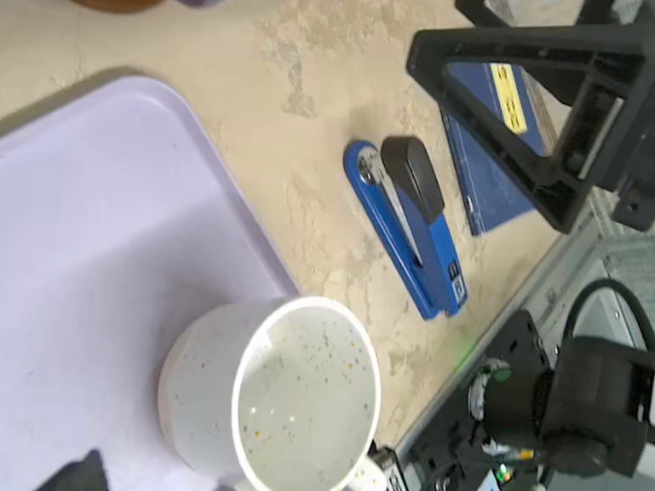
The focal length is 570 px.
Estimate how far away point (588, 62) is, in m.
0.181
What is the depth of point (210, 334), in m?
0.283
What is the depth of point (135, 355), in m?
0.308
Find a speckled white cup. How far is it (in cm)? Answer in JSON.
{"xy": [291, 357], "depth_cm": 32.8}
